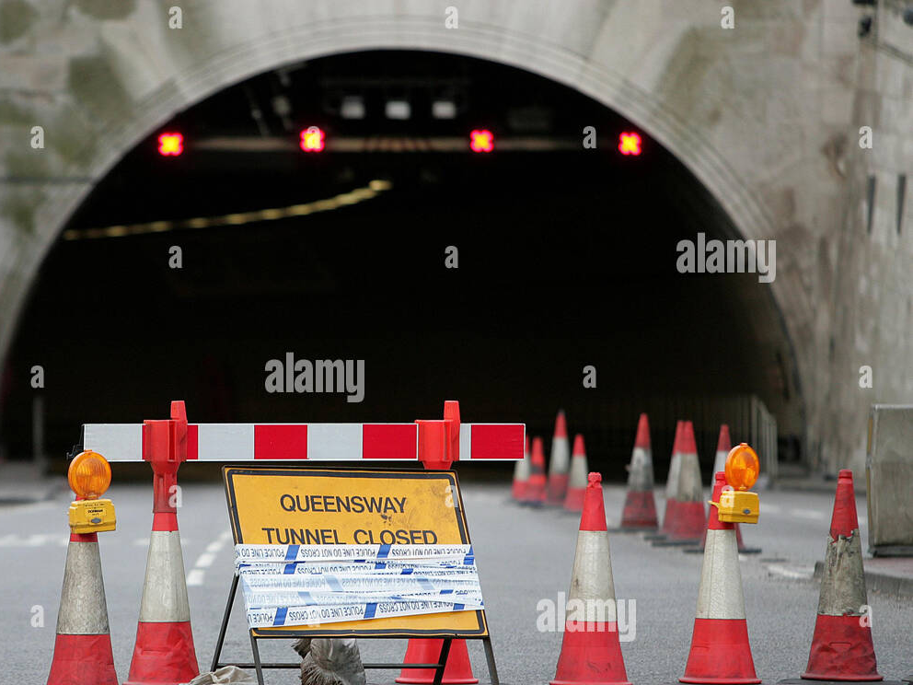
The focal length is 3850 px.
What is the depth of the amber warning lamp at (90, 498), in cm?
1586.7
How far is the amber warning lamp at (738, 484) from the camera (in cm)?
1740.6
